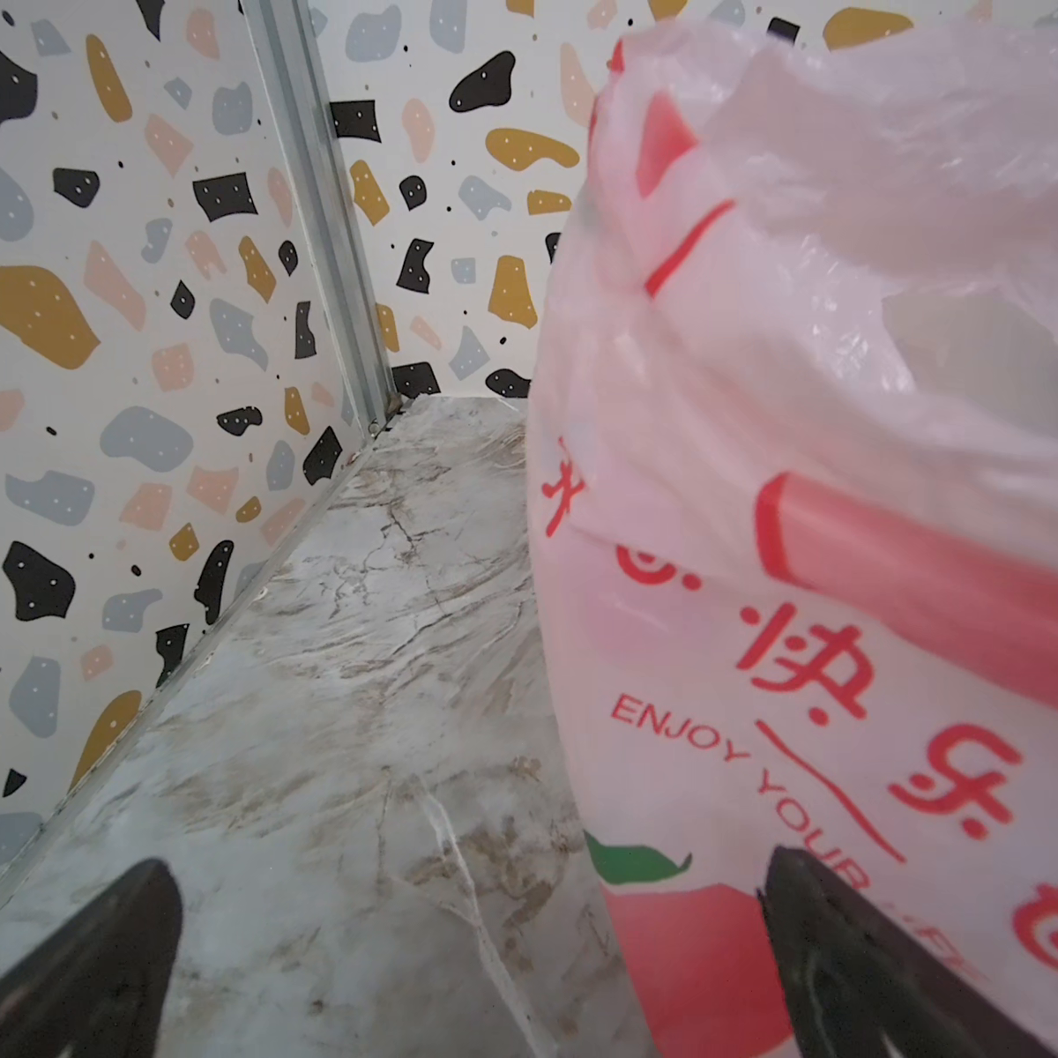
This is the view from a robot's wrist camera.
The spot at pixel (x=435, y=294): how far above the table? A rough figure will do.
0.07 metres
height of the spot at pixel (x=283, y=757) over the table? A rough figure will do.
0.00 metres
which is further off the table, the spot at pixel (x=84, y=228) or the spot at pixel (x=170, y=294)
the spot at pixel (x=84, y=228)
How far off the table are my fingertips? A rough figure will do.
0.12 metres
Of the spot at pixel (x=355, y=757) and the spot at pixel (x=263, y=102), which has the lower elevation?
the spot at pixel (x=355, y=757)
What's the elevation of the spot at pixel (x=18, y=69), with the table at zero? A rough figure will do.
0.24 metres
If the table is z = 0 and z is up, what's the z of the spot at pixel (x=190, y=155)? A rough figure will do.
0.20 metres
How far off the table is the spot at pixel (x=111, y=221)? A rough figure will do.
0.18 metres
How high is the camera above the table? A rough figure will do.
0.22 metres
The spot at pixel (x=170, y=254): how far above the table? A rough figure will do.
0.15 metres
